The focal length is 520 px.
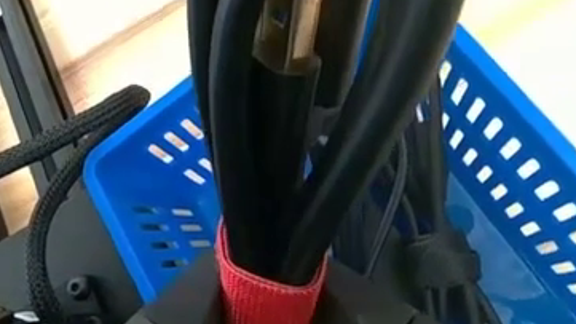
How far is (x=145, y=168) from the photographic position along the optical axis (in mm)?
177

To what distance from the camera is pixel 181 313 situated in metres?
0.07

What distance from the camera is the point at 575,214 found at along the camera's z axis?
0.454 feet

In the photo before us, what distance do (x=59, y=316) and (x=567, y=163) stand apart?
0.16 metres

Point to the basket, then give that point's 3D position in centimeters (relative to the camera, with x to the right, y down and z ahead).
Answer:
(533, 260), at (7.7, 3.2, 17.4)

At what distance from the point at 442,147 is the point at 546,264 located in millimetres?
48

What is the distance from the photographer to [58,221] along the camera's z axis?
19.6cm

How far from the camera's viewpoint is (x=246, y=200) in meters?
0.08

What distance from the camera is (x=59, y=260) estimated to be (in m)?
0.19

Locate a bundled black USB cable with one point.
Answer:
(302, 102)

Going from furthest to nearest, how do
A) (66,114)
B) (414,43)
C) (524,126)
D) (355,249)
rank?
1. (66,114)
2. (355,249)
3. (524,126)
4. (414,43)

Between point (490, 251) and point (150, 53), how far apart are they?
159 mm

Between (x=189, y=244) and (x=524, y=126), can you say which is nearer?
(x=524, y=126)

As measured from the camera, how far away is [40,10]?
0.25 meters

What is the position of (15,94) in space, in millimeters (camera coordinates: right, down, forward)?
(-123, -31, 220)

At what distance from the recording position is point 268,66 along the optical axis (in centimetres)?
7.4

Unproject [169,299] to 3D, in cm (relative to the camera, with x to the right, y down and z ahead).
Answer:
(-1.8, 2.1, 7.7)

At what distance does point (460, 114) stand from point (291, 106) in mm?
97

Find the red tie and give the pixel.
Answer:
(270, 302)

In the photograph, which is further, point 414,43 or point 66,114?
point 66,114
